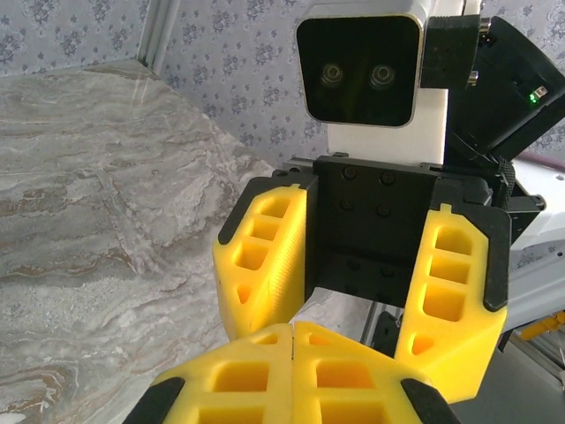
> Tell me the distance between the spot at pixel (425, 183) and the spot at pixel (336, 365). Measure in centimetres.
My estimate is 9.2cm.
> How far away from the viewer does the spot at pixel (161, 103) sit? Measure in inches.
Its depth is about 28.0in.
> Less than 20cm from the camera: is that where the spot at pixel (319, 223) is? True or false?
true
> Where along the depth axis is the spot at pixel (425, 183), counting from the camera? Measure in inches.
Depth: 5.4in.
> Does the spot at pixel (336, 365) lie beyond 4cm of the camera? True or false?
true
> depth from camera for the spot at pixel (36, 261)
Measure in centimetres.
That's 39.5cm.
